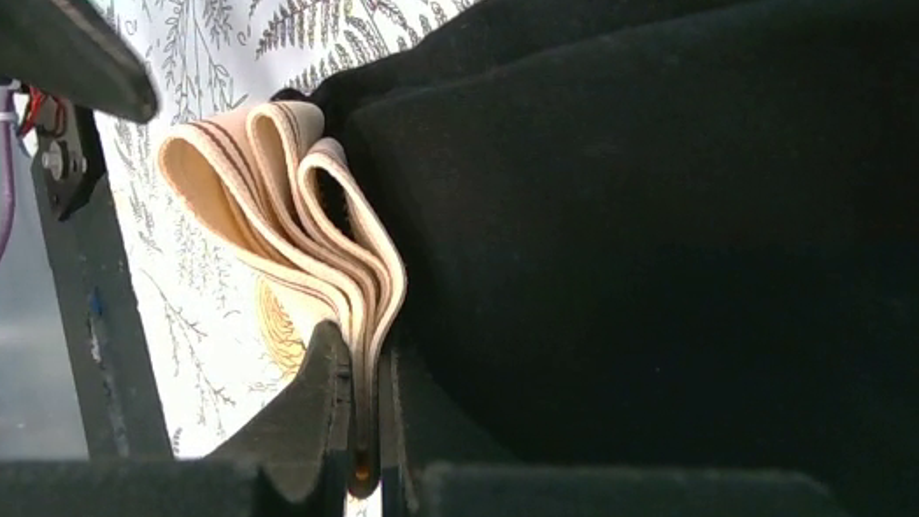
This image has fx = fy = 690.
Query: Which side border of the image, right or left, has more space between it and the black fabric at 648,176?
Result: left
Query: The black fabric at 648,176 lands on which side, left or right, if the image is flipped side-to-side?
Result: left
